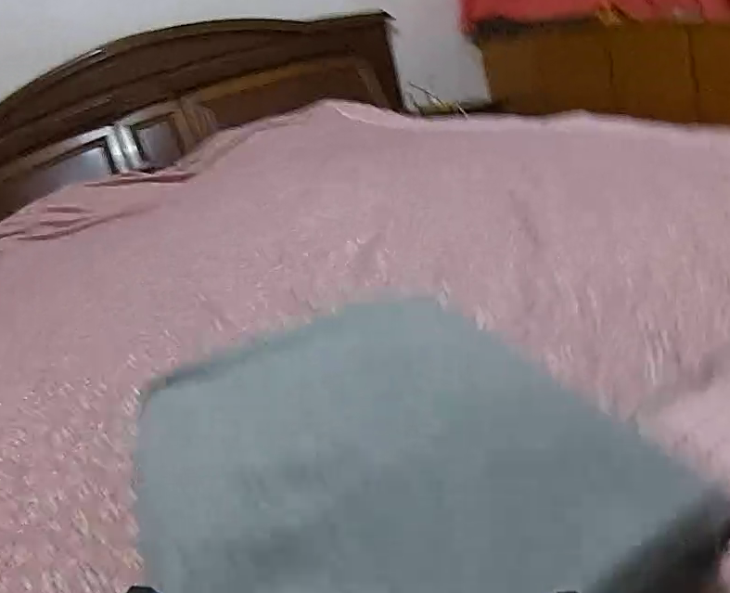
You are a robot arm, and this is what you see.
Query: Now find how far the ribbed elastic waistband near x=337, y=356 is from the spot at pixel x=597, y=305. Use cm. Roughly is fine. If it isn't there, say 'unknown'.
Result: unknown
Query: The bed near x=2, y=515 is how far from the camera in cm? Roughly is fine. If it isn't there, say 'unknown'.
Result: about 24 centimeters
